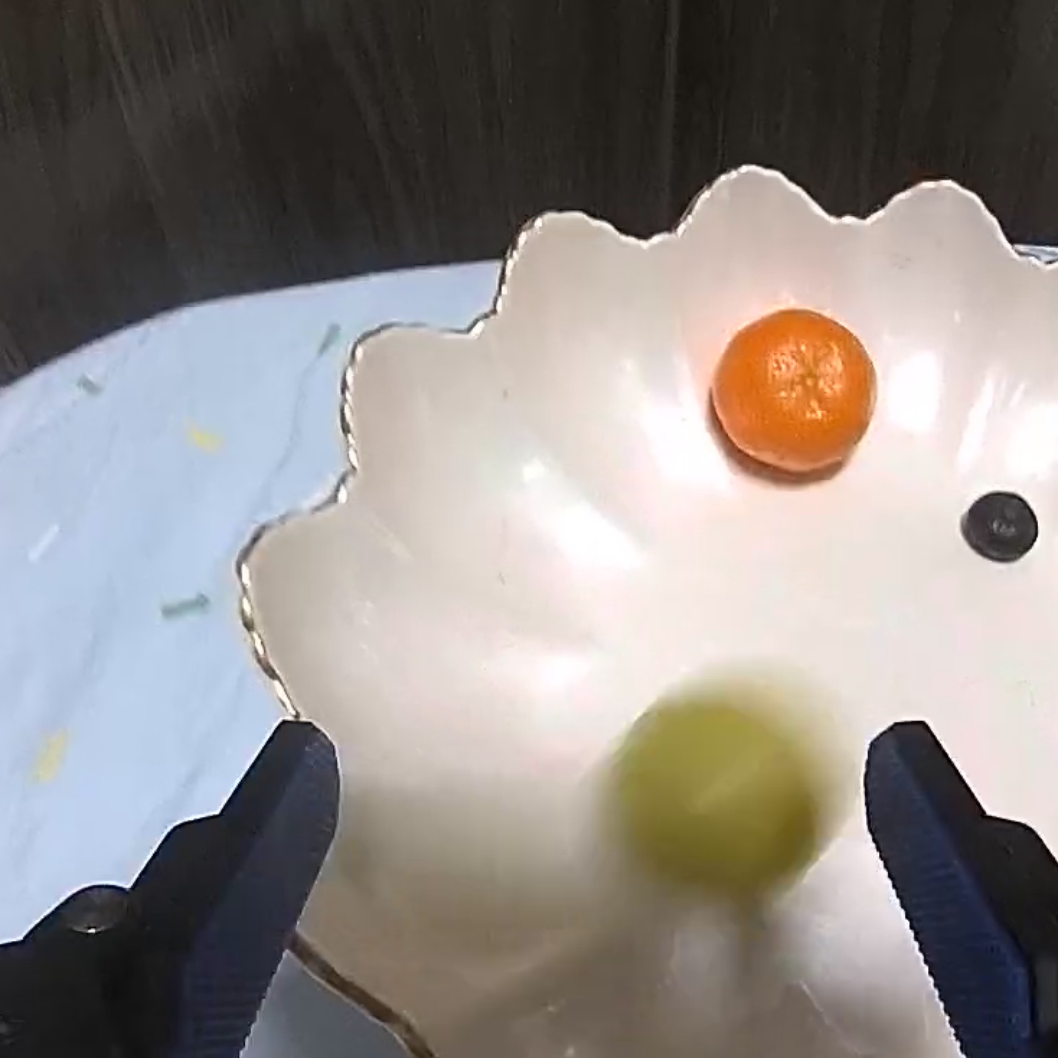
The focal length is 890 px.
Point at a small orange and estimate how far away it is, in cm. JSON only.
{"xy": [792, 391], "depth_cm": 23.4}
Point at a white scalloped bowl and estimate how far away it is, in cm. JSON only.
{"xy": [542, 541], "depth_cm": 23.3}
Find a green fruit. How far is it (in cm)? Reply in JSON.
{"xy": [727, 828], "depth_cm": 16.8}
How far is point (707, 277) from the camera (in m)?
0.250
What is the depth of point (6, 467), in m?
0.265
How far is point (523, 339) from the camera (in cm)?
23.0
